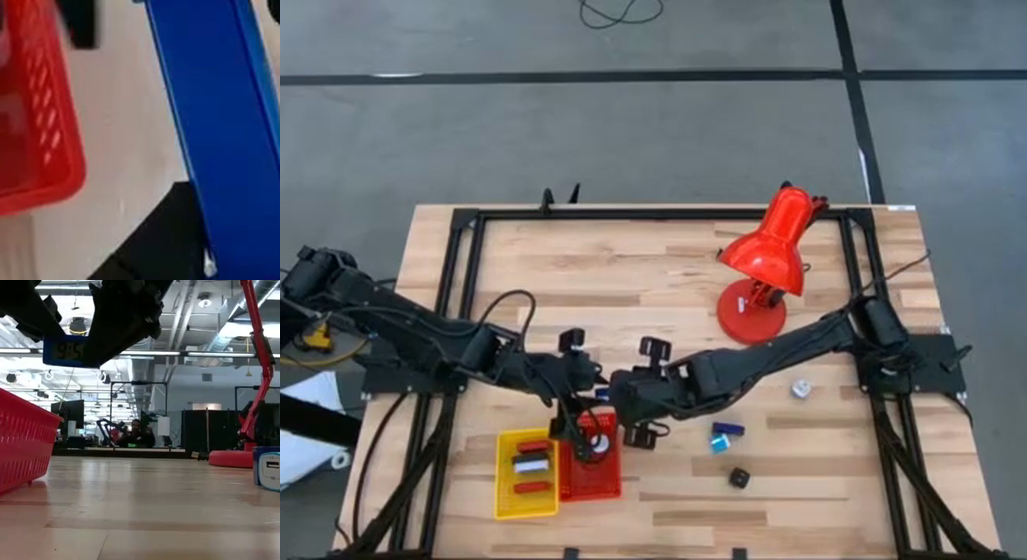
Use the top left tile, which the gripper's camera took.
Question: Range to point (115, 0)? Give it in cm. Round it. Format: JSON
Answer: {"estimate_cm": 25}

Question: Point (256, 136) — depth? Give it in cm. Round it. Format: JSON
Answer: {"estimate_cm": 8}

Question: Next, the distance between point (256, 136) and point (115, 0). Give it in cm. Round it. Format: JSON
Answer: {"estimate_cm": 18}

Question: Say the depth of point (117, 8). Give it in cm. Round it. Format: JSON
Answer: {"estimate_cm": 25}

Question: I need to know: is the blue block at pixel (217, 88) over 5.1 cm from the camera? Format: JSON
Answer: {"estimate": true}

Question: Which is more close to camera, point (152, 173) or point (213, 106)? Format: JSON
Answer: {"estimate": "point (213, 106)"}

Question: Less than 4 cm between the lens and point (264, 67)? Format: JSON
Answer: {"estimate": false}

